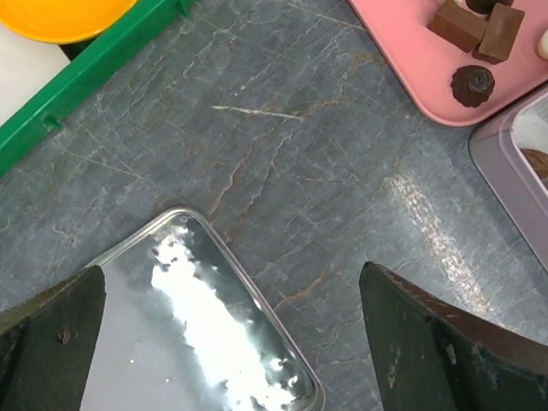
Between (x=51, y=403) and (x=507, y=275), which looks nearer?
(x=51, y=403)

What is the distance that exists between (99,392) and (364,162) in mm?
262

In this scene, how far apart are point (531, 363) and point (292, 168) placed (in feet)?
0.930

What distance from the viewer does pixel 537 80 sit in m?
0.345

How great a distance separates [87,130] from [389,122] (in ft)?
0.739

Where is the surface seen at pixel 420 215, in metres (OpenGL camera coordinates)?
(0.106, -0.007, -0.352)

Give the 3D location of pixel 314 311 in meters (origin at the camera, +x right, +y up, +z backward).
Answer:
(0.030, -0.078, -0.349)

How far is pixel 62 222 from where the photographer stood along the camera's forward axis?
0.346 meters

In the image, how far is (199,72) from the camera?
0.351 m

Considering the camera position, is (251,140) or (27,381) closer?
(27,381)

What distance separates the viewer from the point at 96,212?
0.347 metres

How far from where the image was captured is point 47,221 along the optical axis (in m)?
0.346

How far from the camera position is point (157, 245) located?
346mm

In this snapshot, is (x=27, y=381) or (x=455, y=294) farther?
(x=455, y=294)

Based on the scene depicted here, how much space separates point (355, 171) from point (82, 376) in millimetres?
264

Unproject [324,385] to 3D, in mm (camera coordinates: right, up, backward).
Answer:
(37, -132, -348)

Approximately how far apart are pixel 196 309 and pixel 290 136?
0.476 ft

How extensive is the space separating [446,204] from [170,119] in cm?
21.2

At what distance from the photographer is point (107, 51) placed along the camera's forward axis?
28.9 cm

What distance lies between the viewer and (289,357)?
347 millimetres

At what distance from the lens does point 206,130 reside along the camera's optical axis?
0.350m
